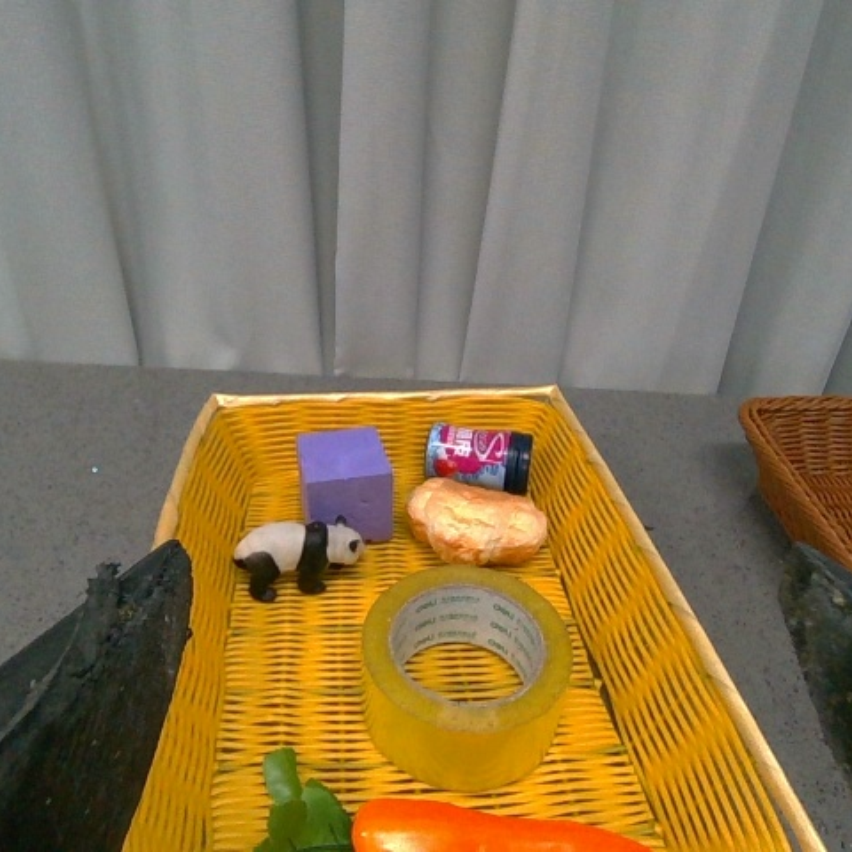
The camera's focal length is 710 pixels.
How far should I advance the hand so its fingertips are level with the yellow basket at 661,758? Reply in plain English.
About 14.6 cm.
lateral offset of the yellow basket at 661,758 from the gripper fingers? Reply in plain English.
Should be 11.4 cm right.
Need the vertical delta between the gripper's pointing axis and the yellow basket at 661,758 in gripper coordinates. Reply in plain English.
Move 25.0 cm down.
Going 6 cm along the direction the fingers point: short of the tape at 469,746 still?
Yes.
wrist cam: the tape above or below the jaws' center line, how far
Reply in plain English.
Looks like 22.3 cm down.
